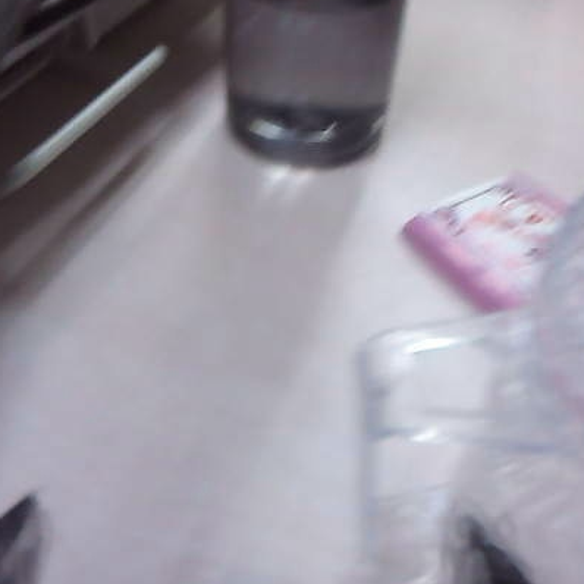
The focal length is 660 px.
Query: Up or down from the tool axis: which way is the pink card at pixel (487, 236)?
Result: Down
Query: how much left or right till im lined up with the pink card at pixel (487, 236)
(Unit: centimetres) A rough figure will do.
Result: Right: 7 cm
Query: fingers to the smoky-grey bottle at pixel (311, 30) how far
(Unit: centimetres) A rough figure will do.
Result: 18 cm
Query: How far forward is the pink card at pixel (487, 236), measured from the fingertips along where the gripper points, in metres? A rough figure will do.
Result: 0.15 m
